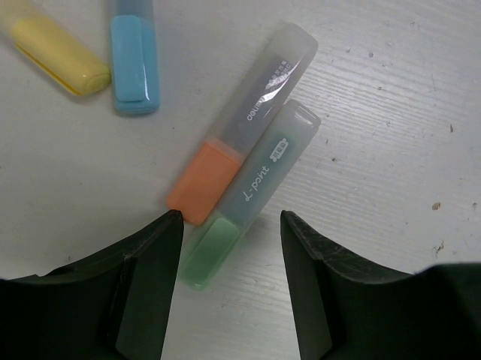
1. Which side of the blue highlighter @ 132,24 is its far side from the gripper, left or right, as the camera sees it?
Left.
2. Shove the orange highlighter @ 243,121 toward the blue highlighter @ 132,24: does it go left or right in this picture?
Left.
